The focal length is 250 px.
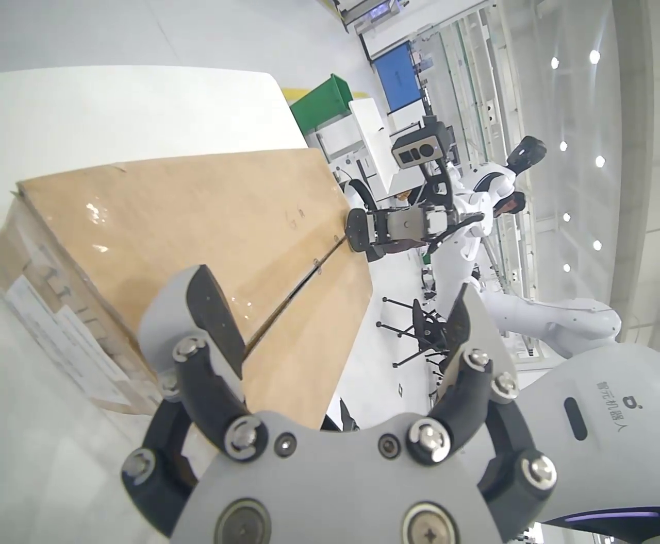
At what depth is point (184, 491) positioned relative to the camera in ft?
0.199

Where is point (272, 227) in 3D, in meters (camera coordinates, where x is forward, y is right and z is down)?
(0.216, -0.056, -0.039)

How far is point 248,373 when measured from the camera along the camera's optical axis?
6.32 inches

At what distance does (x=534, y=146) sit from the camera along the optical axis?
1.627m

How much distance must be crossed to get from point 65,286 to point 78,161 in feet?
0.704

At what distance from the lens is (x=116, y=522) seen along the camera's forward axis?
7.52 inches

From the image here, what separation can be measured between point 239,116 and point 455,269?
1.630 ft

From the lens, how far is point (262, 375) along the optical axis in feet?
0.558

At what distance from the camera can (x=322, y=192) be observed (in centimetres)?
32.6

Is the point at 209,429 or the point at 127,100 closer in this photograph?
the point at 209,429

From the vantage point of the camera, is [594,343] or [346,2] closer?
[594,343]

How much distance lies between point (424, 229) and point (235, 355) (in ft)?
0.849

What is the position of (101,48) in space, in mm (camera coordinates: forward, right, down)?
(804, -879, -833)

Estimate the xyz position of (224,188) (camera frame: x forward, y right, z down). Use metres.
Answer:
(0.177, -0.082, -0.061)

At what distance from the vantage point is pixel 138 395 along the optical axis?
0.442 feet

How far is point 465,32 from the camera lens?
455.1 centimetres

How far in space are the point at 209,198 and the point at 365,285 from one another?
0.268 metres

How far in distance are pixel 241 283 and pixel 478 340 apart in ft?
0.475

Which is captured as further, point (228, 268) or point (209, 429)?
point (228, 268)

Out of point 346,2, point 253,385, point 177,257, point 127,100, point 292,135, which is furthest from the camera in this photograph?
point 346,2

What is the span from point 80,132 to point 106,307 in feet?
0.839

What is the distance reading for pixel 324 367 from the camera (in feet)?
0.782

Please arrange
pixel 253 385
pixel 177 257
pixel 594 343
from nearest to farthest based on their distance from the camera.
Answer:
pixel 177 257, pixel 253 385, pixel 594 343
